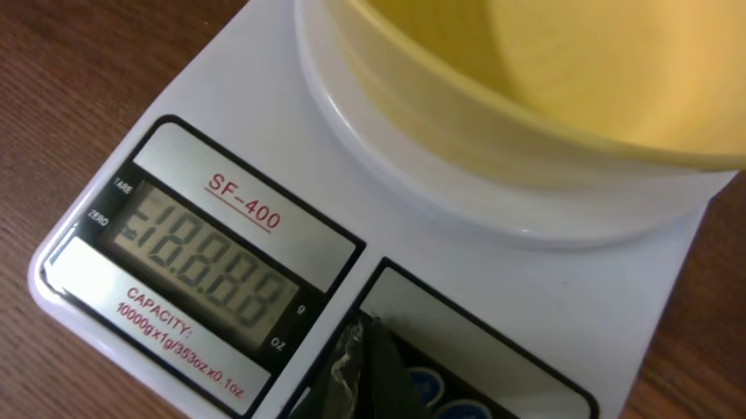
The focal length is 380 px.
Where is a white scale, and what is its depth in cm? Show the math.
Position in the image: (234, 236)
Endpoints: (116, 149), (637, 370)
Size in pixels = sqrt((637 - 116)^2 + (370 - 149)^2) = 566 px
Physical size ≈ 15.4 cm
Depth = focal length * physical size / size in pixels = 380 * 15.4 / 566 = 10.3 cm
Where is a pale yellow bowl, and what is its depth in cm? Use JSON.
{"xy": [568, 92], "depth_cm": 9.8}
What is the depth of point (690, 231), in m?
0.11
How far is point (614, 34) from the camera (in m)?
0.10
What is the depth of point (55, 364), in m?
0.11
